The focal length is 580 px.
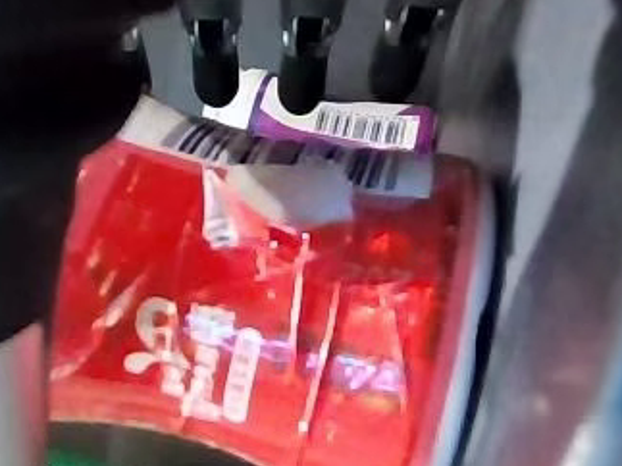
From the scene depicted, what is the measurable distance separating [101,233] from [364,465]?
0.196 ft

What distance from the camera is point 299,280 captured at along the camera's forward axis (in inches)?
3.95

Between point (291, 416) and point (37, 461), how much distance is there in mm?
41

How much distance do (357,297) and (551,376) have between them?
31mm

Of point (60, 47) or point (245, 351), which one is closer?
point (60, 47)

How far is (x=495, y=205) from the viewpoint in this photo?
0.106 metres

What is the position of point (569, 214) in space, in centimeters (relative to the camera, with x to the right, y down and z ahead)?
(3.1, -0.3, 7.9)

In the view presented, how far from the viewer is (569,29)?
3.53 inches

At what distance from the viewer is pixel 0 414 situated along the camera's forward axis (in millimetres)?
68

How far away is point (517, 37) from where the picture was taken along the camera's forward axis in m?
0.120

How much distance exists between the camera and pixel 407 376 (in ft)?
0.324

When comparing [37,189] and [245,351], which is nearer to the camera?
[37,189]

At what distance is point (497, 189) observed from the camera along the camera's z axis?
10.8 cm

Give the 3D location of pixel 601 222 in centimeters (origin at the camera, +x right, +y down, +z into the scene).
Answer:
(3.1, -0.1, 7.0)

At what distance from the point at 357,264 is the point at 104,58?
0.058m

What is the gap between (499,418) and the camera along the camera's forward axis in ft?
0.296

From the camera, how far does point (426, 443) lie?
0.328 ft

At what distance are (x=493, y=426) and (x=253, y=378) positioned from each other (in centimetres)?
3.7

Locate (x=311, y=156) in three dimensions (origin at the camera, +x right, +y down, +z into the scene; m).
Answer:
(0.000, -0.015, 0.112)

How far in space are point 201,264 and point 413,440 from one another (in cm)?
4.4
